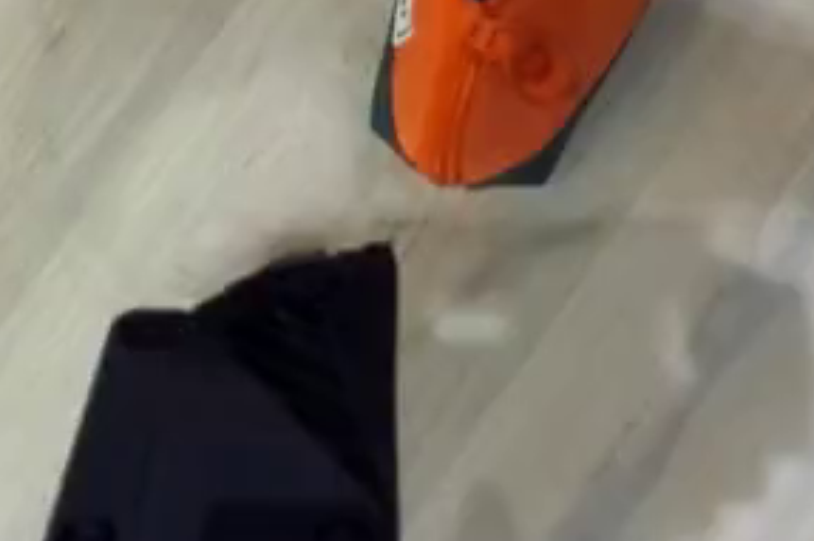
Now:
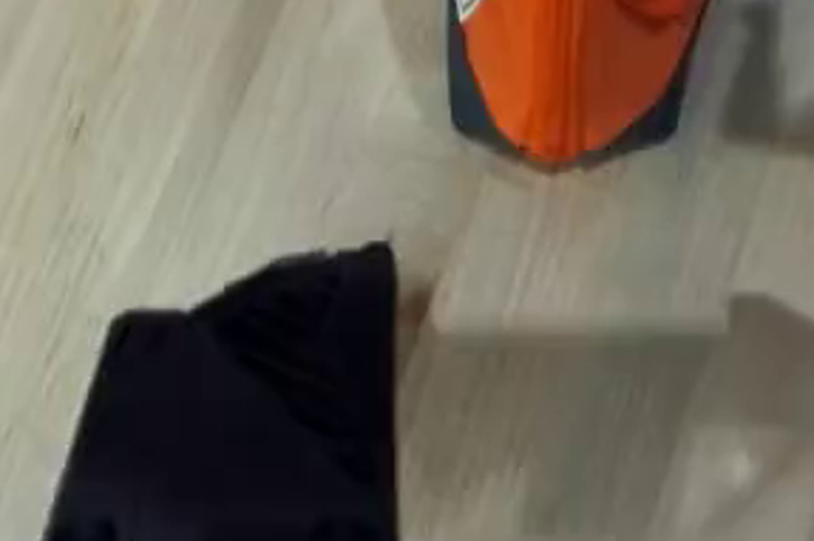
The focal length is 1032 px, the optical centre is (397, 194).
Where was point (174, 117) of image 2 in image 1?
[141, 51]
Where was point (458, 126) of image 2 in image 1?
[373, 127]
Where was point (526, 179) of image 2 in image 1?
[419, 185]
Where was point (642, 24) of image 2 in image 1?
[526, 99]
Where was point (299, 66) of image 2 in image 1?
[257, 36]
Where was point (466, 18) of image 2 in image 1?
[397, 44]
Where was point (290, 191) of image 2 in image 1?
[223, 142]
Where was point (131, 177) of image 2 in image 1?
[93, 93]
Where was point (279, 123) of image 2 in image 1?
[228, 81]
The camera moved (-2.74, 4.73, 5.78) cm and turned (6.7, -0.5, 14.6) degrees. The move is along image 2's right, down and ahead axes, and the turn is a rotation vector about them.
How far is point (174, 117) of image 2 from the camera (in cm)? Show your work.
Same point in image 1: (141, 51)
Lens distortion: small
Without the rotation = (141, 51) rotated by (-6.7, 0.5, -14.6) degrees = (140, 239)
Parallax in y = 239 - 117 = 122 px
Pixels from centre = 239 - 194 = 45 px
Depth = (focal length · move down - pixels from centre · move ahead) / parallax = (1032 · 4.73 - 45 · 5.78) / 122 = (4881.36 - 260.1) / 122 = 4621.26 / 122 = 37.9 cm
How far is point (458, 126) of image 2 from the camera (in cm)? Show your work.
Same point in image 1: (373, 127)
Lens distortion: small
Without the rotation = (373, 127) rotated by (-6.7, 0.5, -14.6) degrees = (381, 254)
Parallax in y = 254 - 126 = 128 px
Pixels from centre = 254 - 194 = 60 px
Depth = (focal length · move down - pixels from centre · move ahead) / parallax = (1032 · 4.73 - 60 · 5.78) / 128 = (4881.36 - 346.8) / 128 = 4534.56 / 128 = 35.4 cm
